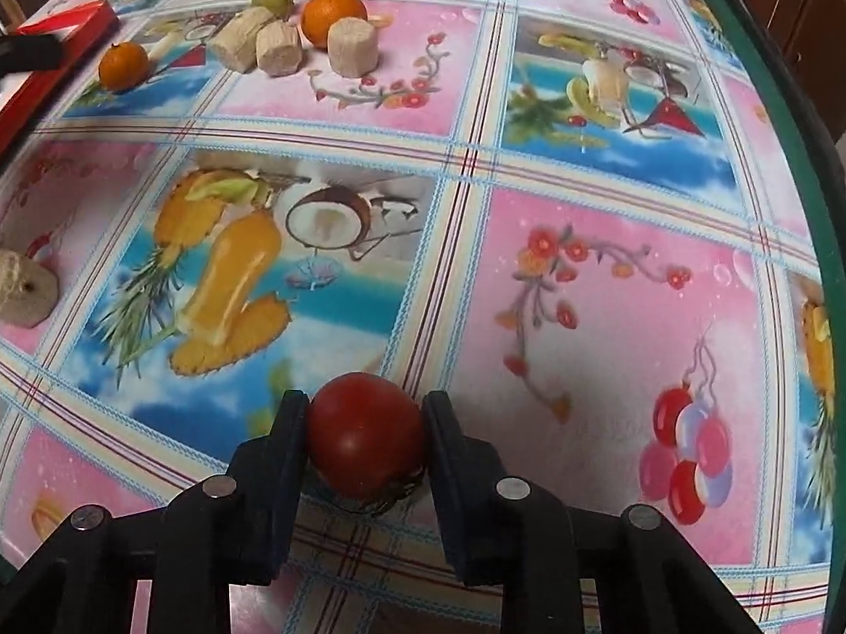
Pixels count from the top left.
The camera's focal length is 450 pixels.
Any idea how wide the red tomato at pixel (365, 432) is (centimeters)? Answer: around 2.8 cm
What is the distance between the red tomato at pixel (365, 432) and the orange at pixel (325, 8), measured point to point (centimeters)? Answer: around 20.6 cm
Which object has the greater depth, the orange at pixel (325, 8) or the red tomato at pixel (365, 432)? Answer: the orange
